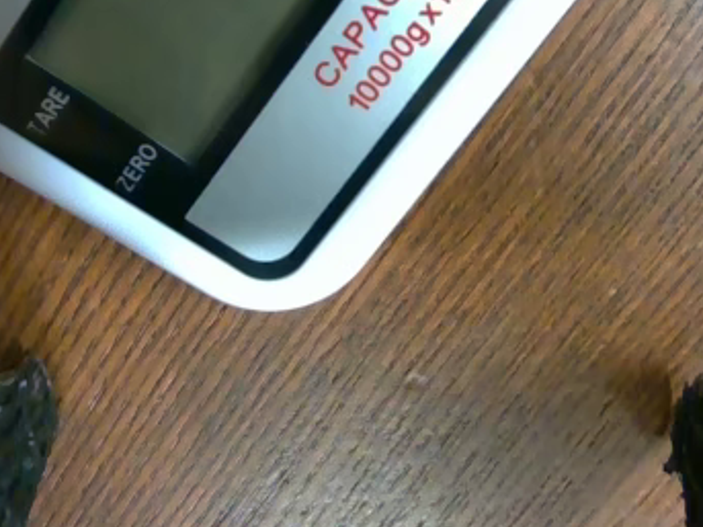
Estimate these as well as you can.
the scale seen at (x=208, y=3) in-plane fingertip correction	left by 1.6 cm; up by 5.8 cm
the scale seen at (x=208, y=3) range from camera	6.8 cm
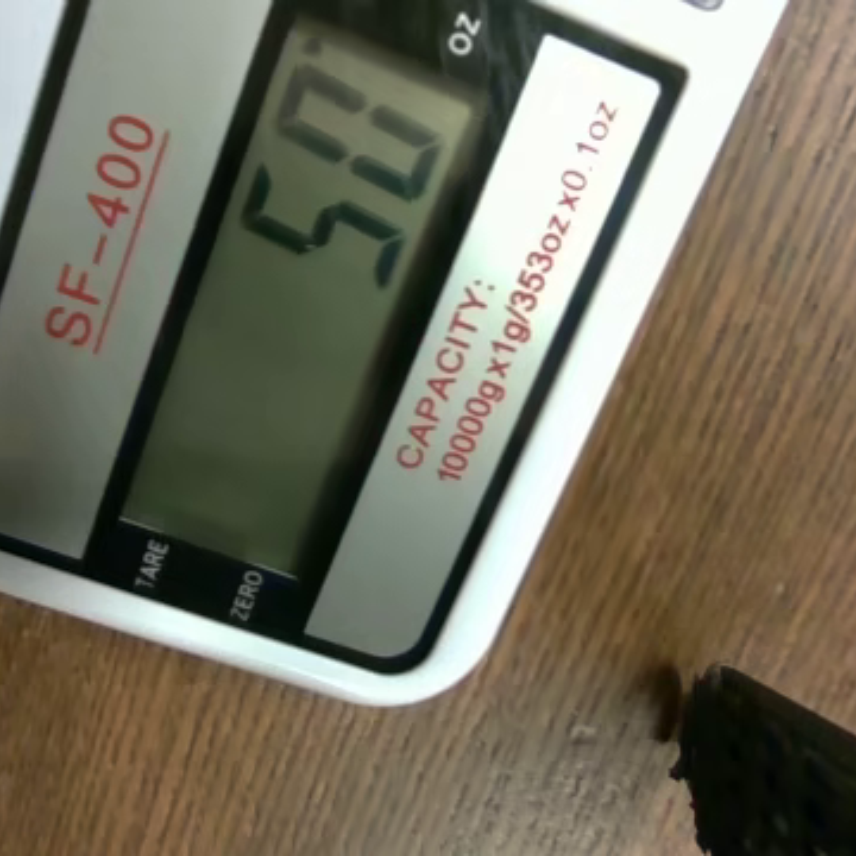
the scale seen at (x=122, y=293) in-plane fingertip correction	left by 2.0 cm; up by 5.1 cm
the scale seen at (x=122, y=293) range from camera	7.4 cm
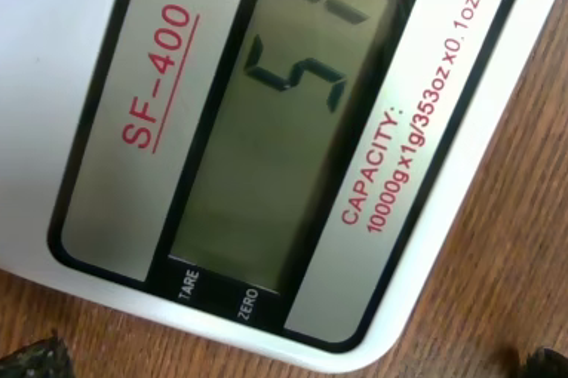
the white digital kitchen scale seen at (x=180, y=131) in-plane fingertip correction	left by 1.8 cm; up by 4.9 cm
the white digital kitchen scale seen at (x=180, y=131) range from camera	7.5 cm
